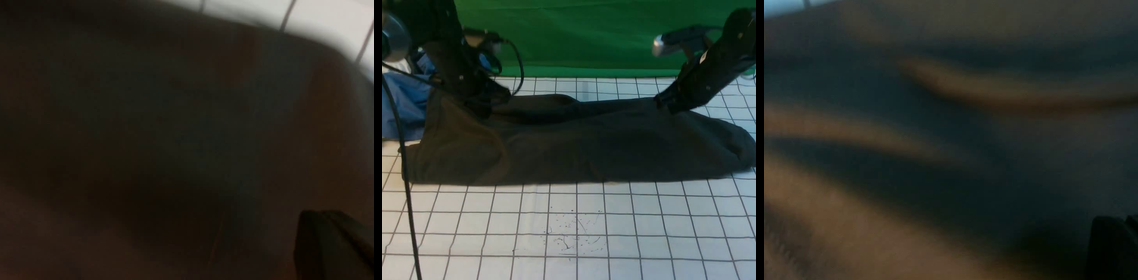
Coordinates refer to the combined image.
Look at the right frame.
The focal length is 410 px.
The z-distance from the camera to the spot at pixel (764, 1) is 0.160 m.
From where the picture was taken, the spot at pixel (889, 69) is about 0.165 m away.
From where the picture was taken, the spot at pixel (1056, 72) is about 0.166 m away.
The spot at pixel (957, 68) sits 0.164 m from the camera.
